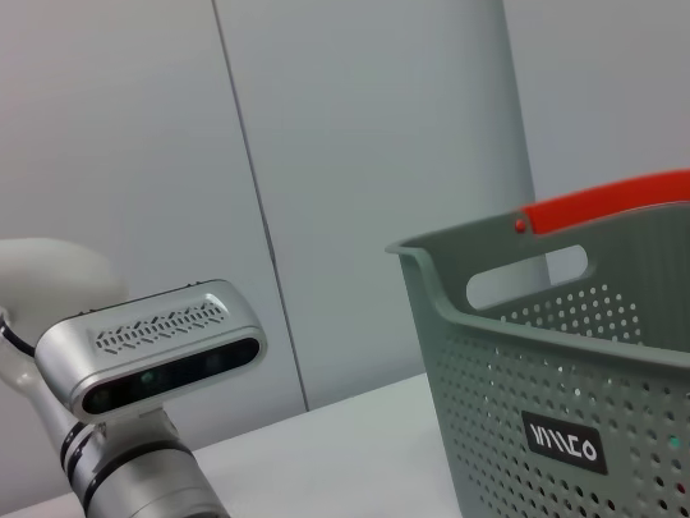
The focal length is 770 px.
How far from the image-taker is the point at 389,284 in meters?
0.92

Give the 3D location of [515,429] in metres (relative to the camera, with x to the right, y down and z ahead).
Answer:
(0.092, 0.091, 0.415)

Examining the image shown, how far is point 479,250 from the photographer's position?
0.56 metres

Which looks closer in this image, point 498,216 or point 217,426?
point 498,216

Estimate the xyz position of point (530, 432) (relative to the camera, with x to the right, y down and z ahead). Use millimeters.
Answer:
(96, 90, 400)

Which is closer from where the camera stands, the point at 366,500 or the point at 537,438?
the point at 537,438

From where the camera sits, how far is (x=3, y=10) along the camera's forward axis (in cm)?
76.9

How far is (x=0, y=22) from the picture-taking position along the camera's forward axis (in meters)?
0.77

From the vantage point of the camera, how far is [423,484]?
615mm

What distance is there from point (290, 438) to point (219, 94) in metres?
0.37

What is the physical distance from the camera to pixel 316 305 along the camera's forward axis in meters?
0.90

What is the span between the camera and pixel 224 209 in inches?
33.62

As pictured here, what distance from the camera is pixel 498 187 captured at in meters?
0.96

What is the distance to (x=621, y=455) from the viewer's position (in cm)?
34.0

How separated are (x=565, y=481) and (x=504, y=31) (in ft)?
2.26

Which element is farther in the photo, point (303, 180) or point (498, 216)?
point (303, 180)

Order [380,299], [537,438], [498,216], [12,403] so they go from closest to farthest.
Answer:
[537,438] < [498,216] < [12,403] < [380,299]

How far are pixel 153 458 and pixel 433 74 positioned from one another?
0.62 meters

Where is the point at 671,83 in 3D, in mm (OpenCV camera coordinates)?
(293, -157, 694)

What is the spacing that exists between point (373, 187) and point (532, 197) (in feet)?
0.71

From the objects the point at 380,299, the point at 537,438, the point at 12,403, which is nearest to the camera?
the point at 537,438

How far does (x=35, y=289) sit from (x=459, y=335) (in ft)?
0.92

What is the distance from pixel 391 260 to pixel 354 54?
0.24 meters
